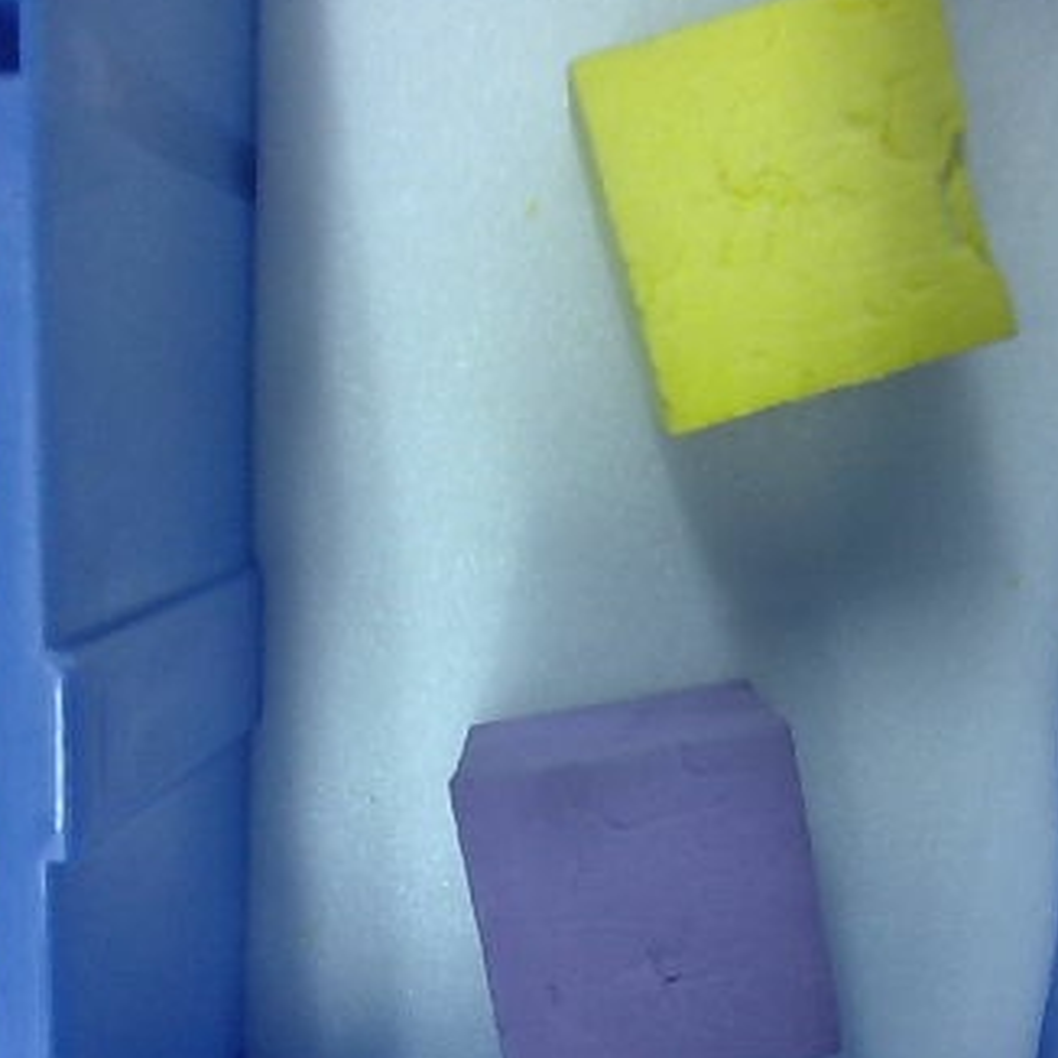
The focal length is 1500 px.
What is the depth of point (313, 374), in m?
0.29
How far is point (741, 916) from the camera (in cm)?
25.5
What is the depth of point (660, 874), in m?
0.25
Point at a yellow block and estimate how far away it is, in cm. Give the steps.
Pixel: (783, 137)
Edges: (750, 10), (852, 383)
Span in pixels = sqrt((852 - 750)**2 + (383 - 10)**2) = 387 px
True span ~ 5.9 cm
Depth = focal length * true span / span in pixels = 1500 * 5.9 / 387 = 22.9 cm
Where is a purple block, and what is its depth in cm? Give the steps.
Pixel: (637, 864)
Edges: (478, 920), (808, 865)
Span in pixels = sqrt((808 - 478)**2 + (920 - 865)**2) = 335 px
True span ~ 5.7 cm
Depth = focal length * true span / span in pixels = 1500 * 5.7 / 335 = 25.5 cm
